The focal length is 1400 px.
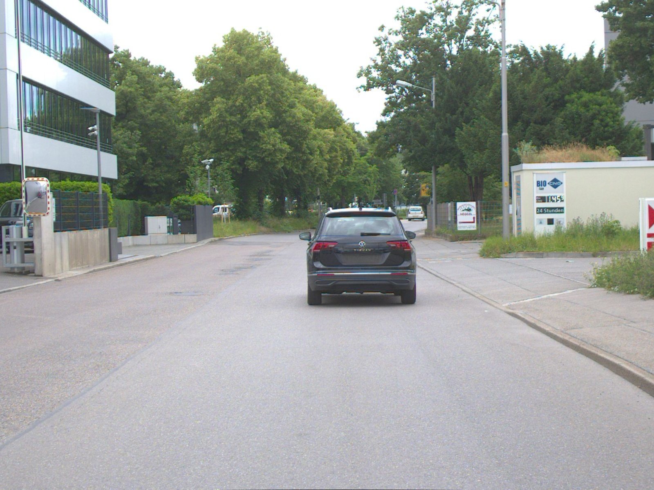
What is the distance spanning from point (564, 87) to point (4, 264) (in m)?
34.6

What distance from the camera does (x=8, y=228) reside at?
40.2 metres

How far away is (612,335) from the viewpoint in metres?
15.6

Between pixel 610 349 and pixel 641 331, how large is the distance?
1700 millimetres

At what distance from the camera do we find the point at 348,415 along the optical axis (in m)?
10.5

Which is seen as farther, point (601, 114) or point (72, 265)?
point (601, 114)

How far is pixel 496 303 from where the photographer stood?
23228 millimetres

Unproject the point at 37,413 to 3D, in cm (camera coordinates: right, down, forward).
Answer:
(-227, 131, 1099)

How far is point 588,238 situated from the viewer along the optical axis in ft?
135

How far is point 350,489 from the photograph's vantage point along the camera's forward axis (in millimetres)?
7765

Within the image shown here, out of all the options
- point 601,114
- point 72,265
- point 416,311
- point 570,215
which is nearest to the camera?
point 416,311

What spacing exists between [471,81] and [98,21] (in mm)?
19444

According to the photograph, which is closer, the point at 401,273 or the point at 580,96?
the point at 401,273

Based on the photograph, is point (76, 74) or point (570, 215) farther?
point (76, 74)

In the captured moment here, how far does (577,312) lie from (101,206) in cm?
2403

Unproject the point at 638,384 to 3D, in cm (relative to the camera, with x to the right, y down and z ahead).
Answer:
(265, 118, 1190)

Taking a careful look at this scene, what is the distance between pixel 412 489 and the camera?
7.80 m

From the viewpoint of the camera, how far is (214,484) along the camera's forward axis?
795 centimetres

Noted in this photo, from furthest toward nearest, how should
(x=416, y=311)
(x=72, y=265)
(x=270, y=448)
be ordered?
(x=72, y=265) > (x=416, y=311) > (x=270, y=448)

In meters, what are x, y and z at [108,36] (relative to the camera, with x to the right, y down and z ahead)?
(-11.42, -10.88, 73.32)

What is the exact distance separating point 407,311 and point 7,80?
35237mm

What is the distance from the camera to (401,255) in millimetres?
22106

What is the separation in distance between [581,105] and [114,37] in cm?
2663
